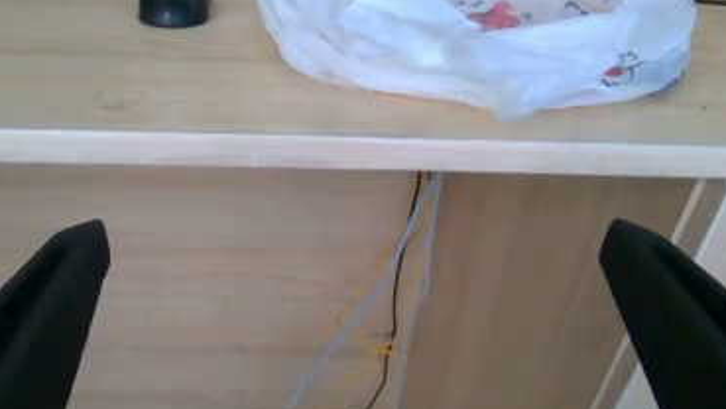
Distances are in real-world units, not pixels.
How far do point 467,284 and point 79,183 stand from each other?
1.667 feet

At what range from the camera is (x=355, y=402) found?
1063 mm

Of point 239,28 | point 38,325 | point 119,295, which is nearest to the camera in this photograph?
point 38,325

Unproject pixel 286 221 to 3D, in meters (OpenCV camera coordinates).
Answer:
(-0.108, 0.025, 0.864)

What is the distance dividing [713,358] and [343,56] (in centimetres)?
28.8

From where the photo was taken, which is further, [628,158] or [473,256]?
[473,256]

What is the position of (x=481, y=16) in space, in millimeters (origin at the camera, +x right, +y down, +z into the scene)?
(83, -135, 483)

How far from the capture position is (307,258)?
903 millimetres

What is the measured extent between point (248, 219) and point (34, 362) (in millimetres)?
778

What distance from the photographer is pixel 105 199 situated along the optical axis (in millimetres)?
819

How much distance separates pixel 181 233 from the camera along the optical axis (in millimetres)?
858

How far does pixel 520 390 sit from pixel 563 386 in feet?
0.279

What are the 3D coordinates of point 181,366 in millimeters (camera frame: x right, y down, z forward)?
(-299, 266, 998)

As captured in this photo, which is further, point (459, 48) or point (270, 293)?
point (270, 293)

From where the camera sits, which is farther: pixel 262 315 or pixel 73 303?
pixel 262 315

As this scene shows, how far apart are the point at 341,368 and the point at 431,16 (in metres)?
0.804

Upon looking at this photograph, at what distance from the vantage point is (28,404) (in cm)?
8.4

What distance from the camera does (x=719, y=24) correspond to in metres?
0.532

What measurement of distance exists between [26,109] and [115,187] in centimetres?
51.4

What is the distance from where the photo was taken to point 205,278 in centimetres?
90.3

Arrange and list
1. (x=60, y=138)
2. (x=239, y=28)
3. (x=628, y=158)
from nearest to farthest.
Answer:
(x=60, y=138) < (x=628, y=158) < (x=239, y=28)

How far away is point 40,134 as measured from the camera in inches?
11.91

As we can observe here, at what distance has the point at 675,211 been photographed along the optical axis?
0.407 meters
